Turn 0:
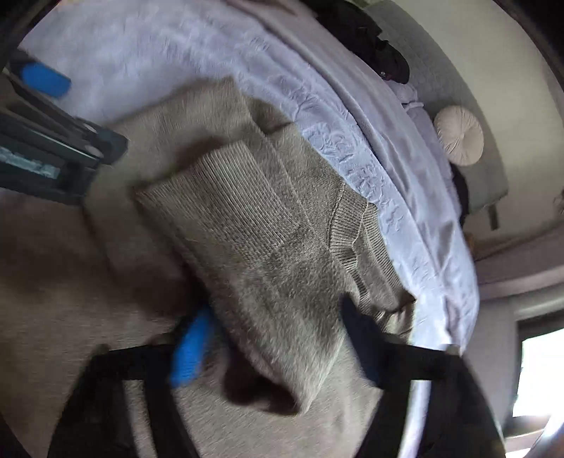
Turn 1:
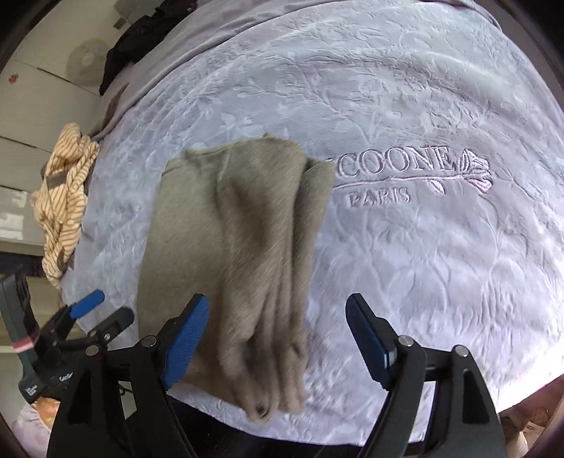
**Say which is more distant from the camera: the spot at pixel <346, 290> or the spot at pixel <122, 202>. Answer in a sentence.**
I think the spot at pixel <122, 202>.

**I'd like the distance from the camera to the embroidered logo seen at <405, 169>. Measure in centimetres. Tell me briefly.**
15 centimetres or so.

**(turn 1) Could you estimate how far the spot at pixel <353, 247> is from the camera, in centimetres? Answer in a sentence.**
That's 16 centimetres.

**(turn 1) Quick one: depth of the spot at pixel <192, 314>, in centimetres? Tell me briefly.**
About 9 centimetres from the camera.

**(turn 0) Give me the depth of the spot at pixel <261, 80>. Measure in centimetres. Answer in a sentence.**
It's 18 centimetres away.

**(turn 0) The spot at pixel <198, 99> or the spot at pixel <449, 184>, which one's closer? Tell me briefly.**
the spot at pixel <198, 99>

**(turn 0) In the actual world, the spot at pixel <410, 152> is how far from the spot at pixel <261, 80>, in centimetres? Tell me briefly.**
About 37 centimetres apart.

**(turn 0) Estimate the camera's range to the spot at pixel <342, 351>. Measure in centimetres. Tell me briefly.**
Roughly 16 centimetres from the viewpoint.

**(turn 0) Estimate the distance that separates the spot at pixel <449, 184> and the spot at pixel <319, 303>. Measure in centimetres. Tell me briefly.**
~118 centimetres

